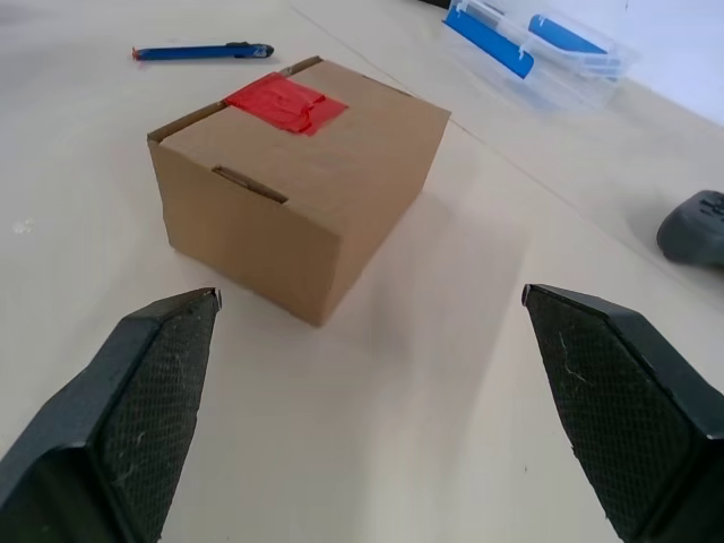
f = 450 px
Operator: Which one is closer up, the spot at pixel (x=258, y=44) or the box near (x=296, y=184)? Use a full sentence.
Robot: Of the spot at pixel (x=258, y=44) and the box near (x=296, y=184), the shallower in depth is the box near (x=296, y=184).
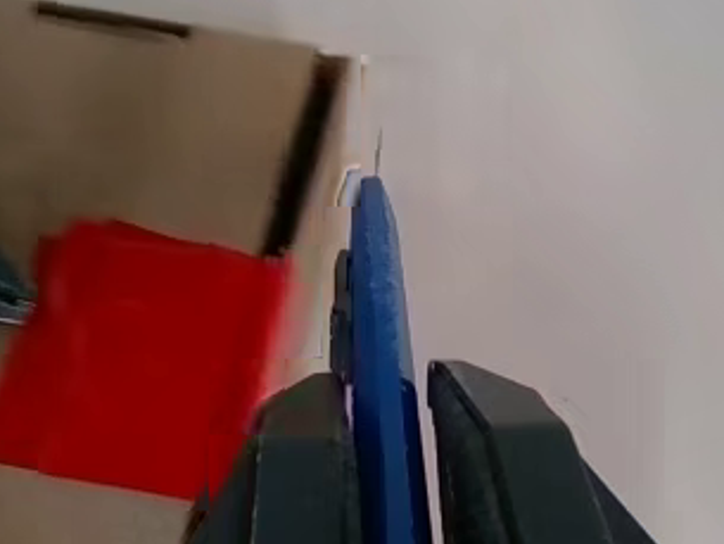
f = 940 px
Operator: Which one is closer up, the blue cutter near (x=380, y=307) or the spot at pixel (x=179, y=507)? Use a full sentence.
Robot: Of the blue cutter near (x=380, y=307) and the spot at pixel (x=179, y=507), the shallower in depth is the blue cutter near (x=380, y=307).
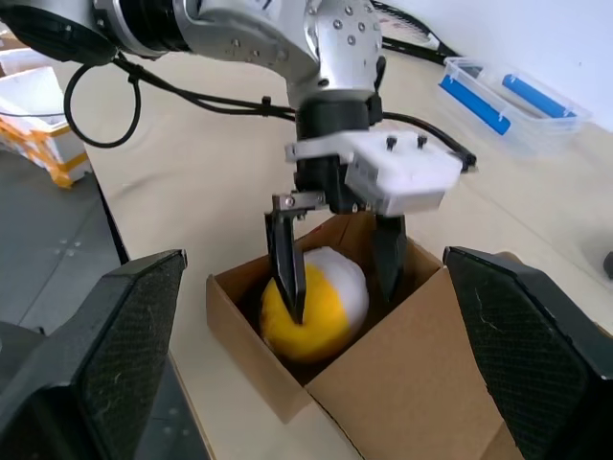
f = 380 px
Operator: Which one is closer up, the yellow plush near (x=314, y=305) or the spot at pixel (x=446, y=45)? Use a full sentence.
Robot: Of the yellow plush near (x=314, y=305) and the spot at pixel (x=446, y=45), the shallower in depth is the yellow plush near (x=314, y=305).
